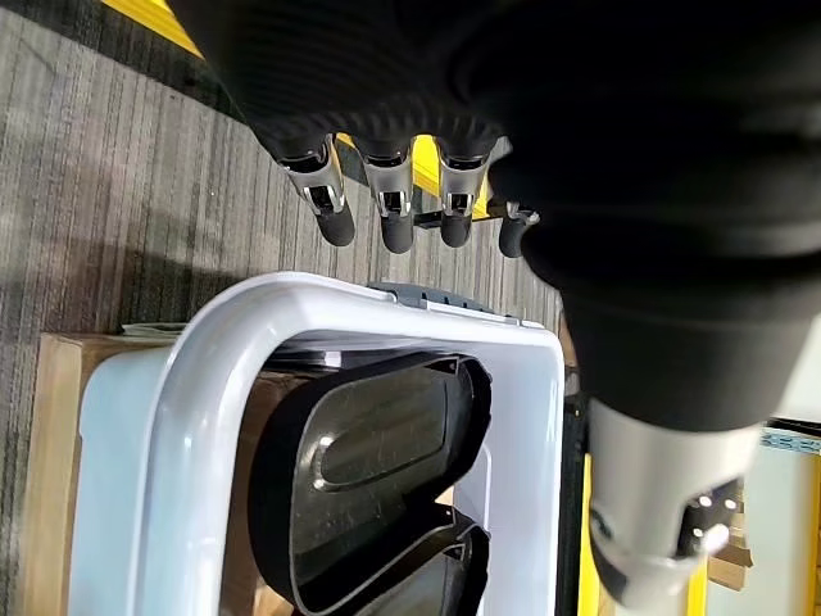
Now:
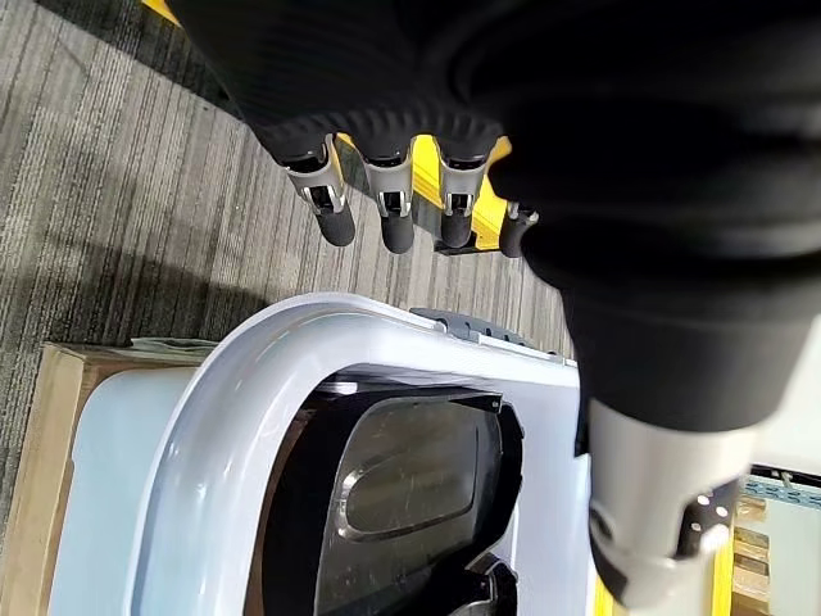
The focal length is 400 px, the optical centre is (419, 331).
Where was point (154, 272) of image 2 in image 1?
[137, 261]
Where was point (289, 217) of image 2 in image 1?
[264, 199]
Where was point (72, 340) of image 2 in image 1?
[66, 330]
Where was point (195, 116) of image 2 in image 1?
[163, 105]
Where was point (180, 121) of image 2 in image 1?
[148, 111]
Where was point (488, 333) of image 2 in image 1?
[444, 300]
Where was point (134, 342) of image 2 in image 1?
[125, 328]
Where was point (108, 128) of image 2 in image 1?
[79, 124]
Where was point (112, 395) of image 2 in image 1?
[109, 376]
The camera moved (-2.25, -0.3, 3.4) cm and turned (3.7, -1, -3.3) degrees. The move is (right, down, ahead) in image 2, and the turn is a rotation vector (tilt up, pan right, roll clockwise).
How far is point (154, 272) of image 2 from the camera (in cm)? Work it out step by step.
In image 1: (137, 261)
Lens distortion: small
Corrected for the turn = (137, 261) rotated by (-3.7, 1, 3.3) degrees = (154, 273)
Disparity in y = 273 − 272 = 1 px, too small to triangulate
Depth by eye ≈ 49.5 cm
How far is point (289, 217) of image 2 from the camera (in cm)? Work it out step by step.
In image 1: (264, 199)
Lens distortion: small
Corrected for the turn = (264, 199) rotated by (-3.7, 1, 3.3) degrees = (282, 220)
Disparity in x = 282 − 289 = -7 px, too small to triangulate
Depth by eye ≈ 63.5 cm
